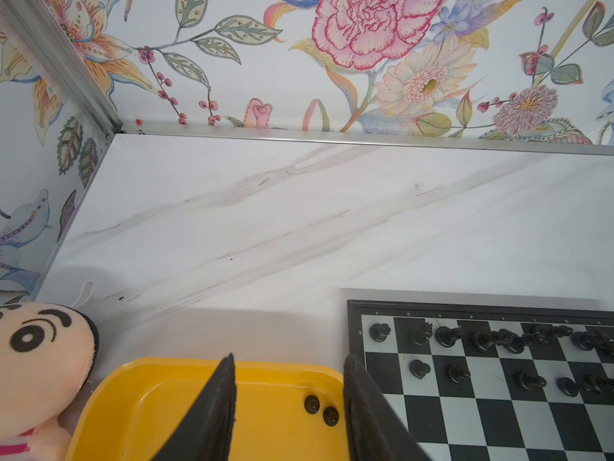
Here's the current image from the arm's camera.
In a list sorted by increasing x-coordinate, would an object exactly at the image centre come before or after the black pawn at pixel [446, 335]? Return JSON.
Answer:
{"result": "before"}
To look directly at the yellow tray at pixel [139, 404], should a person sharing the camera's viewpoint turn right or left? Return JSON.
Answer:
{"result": "left"}
